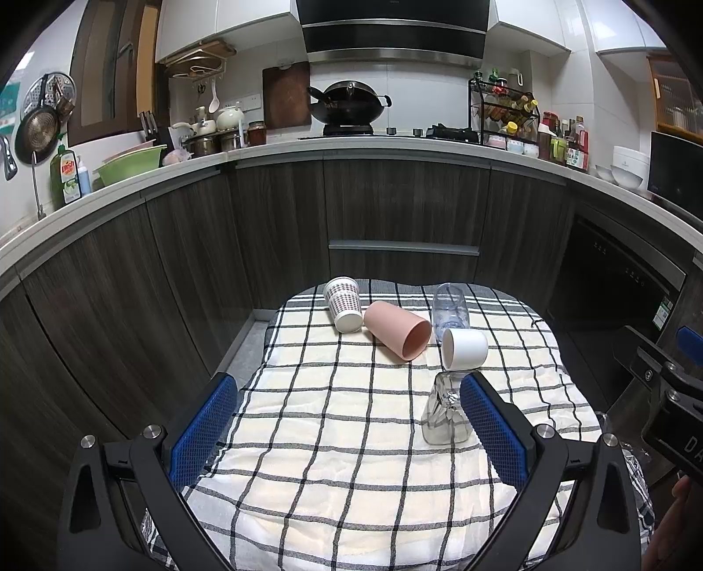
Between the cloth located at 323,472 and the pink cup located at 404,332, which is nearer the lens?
The cloth.
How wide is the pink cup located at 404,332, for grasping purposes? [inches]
2.7in.
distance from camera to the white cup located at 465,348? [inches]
15.0in.
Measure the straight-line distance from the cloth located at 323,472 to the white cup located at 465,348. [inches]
10.6in.
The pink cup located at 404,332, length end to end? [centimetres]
12.3cm.
